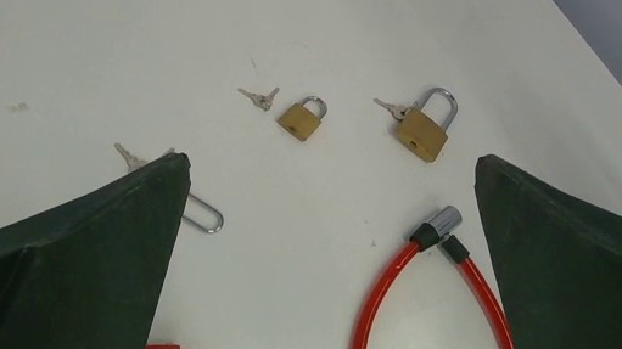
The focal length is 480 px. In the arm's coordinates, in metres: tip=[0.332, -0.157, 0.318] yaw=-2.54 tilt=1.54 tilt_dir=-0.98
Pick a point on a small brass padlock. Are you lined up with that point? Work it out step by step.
Small brass padlock: at (418, 131)
Spot straight below the gripper: (213, 347)
Error right in the picture ≈ 0.194 m
Error up in the picture ≈ 0.235 m
Picture right, in the arm's axes = (cos(yaw), sin(yaw)) = (cos(-2.54), sin(-2.54)) = (-0.824, -0.566)
Picture up, in the arm's axes = (-sin(yaw), cos(yaw)) = (0.566, -0.824)
Move = error right × picture right + error up × picture up = 0.194 × (-0.824, -0.566) + 0.235 × (0.566, -0.824) = (-0.027, -0.303) m
New position = tip + move = (0.332, -0.157) + (-0.027, -0.303) = (0.305, -0.460) m
Distance to move = √((-0.027)² + (-0.303)²) = 0.304 m
Lined up (within 0.02 m)? 0.304 ≥ 0.02, so no
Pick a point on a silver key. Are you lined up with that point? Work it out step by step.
Silver key: at (261, 101)
Spot straight below the gripper: (213, 347)
Error right in the picture ≈ 0.012 m
Error up in the picture ≈ 0.246 m
Picture right, in the arm's axes = (cos(yaw), sin(yaw)) = (cos(-2.54), sin(-2.54)) = (-0.824, -0.566)
Picture up, in the arm's axes = (-sin(yaw), cos(yaw)) = (0.566, -0.824)
Move = error right × picture right + error up × picture up = 0.012 × (-0.824, -0.566) + 0.246 × (0.566, -0.824) = (0.129, -0.209) m
New position = tip + move = (0.332, -0.157) + (0.129, -0.209) = (0.461, -0.366) m
Distance to move = √(0.129² + (-0.209)²) = 0.246 m
Lined up (within 0.02 m)? 0.246 ≥ 0.02, so no
